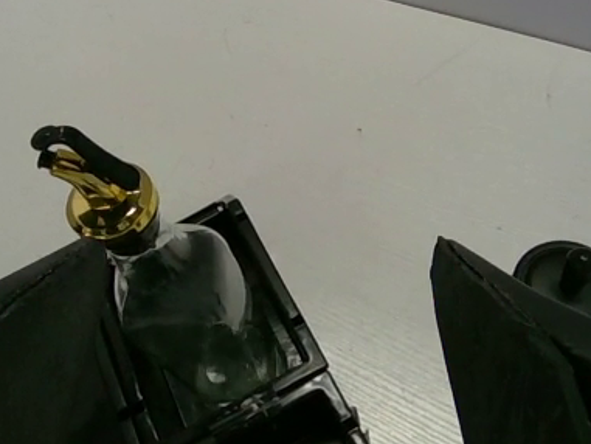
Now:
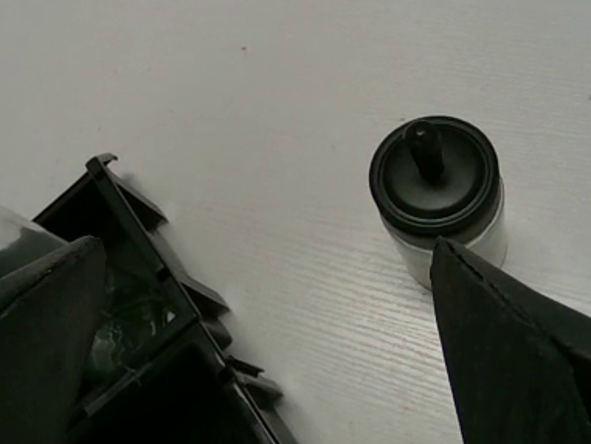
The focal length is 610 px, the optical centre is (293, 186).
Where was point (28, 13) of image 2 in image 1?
[152, 43]
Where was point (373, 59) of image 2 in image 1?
[478, 169]
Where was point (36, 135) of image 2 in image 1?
[146, 158]
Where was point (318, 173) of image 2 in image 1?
[418, 257]
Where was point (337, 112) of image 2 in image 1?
[440, 208]
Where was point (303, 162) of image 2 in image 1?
[404, 244]
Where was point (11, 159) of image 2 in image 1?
hidden
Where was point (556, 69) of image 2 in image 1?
out of view
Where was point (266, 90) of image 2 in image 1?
[376, 172]
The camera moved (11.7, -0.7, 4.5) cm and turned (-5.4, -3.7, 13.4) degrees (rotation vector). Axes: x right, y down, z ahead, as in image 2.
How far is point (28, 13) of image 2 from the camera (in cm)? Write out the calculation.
Same point in image 1: (152, 43)
Lens distortion: small
Corrected for the turn = (152, 43) rotated by (5.4, 3.7, -13.4) degrees = (154, 17)
Parallax in x = 154 - 28 = 126 px
Pixels from centre = 154 - 293 = -139 px
Depth = (focal length * move right - pixels from centre * move ahead) / parallax = (610 * 11.7 - (-139) * 4.5) / 126 = (7137 - (-625.5)) / 126 = 7762.5 / 126 = 61.6 cm
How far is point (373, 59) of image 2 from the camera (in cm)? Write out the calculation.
Same point in image 1: (478, 169)
Lens distortion: small
Corrected for the turn = (478, 169) rotated by (5.4, 3.7, -13.4) degrees = (508, 62)
Parallax in x = 508 - 373 = 135 px
Pixels from centre = 508 - 293 = 215 px
Depth = (focal length * move right - pixels from centre * move ahead) / parallax = (610 * 11.7 - 215 * 4.5) / 135 = (7137 - 967.5) / 135 = 6169.5 / 135 = 45.7 cm
